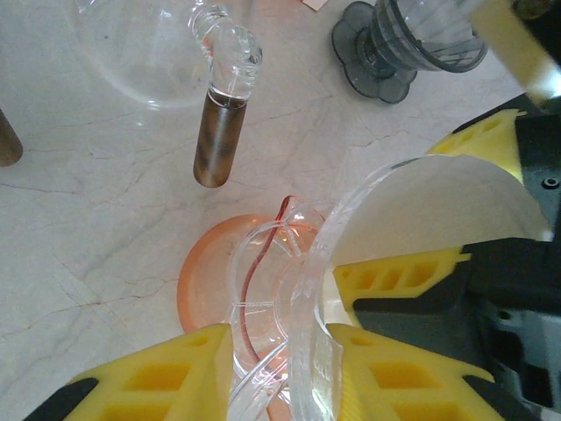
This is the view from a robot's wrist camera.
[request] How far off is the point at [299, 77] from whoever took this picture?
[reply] It's roughly 286 mm from the lens.
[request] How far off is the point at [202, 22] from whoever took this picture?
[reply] It's roughly 152 mm from the lens.
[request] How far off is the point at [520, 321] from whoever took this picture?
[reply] It's roughly 80 mm from the lens.
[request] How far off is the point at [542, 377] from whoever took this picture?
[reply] It's roughly 89 mm from the lens.
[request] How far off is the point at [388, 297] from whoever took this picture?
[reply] It's roughly 105 mm from the lens.
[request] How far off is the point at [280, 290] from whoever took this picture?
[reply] It's roughly 250 mm from the lens.
